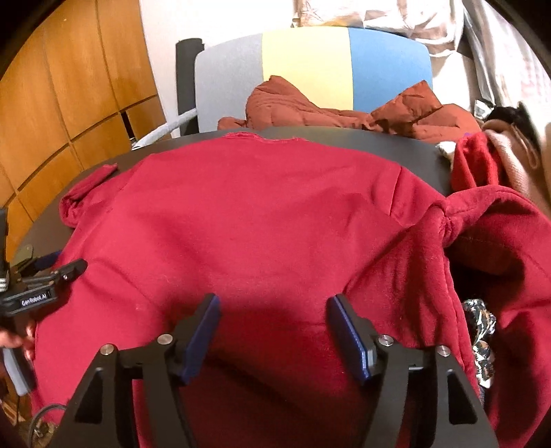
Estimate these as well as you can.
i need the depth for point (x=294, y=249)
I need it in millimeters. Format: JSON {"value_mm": 149}
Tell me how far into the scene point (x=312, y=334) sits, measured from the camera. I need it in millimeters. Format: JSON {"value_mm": 111}
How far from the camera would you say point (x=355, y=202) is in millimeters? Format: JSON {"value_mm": 173}
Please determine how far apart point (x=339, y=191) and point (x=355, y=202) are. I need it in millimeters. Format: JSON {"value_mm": 23}
